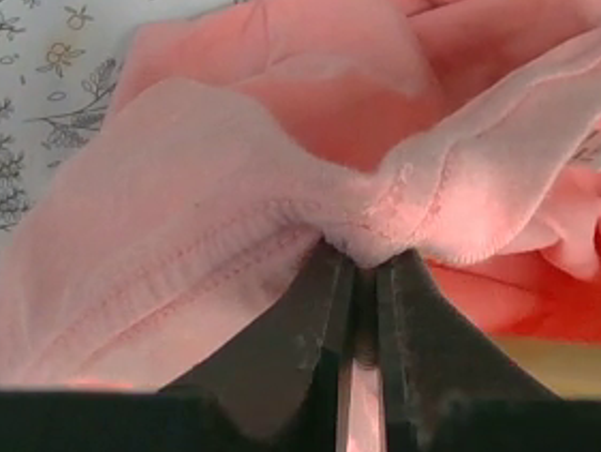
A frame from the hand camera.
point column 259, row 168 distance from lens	142 mm.
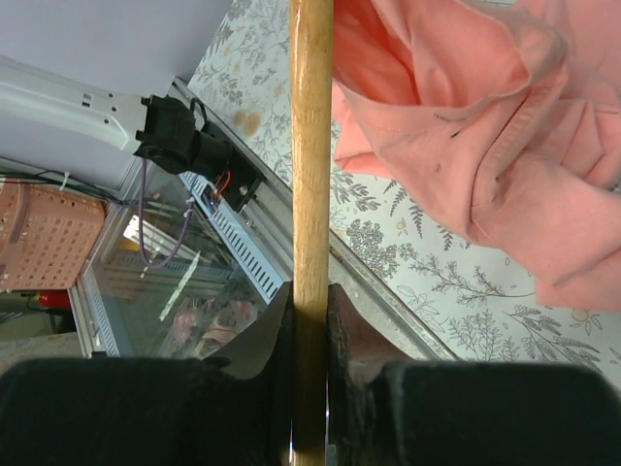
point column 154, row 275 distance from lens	694 mm.
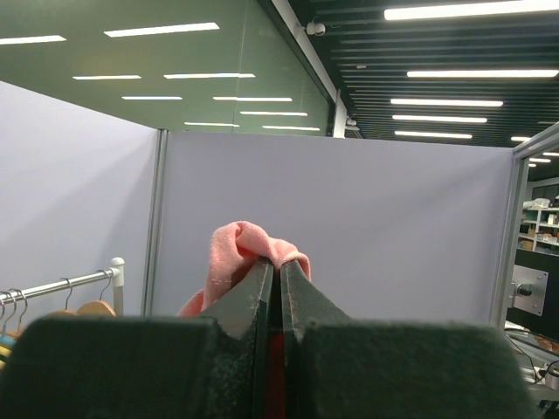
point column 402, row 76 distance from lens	3708 mm.
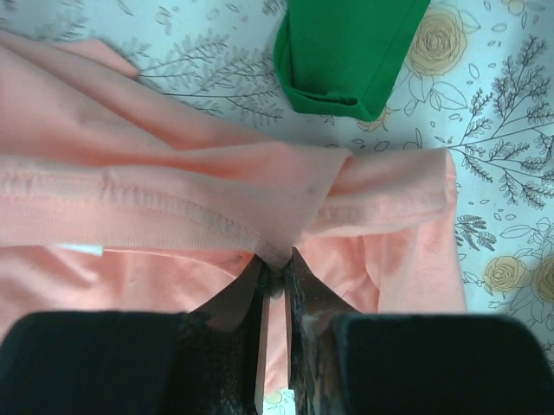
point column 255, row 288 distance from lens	98 mm.
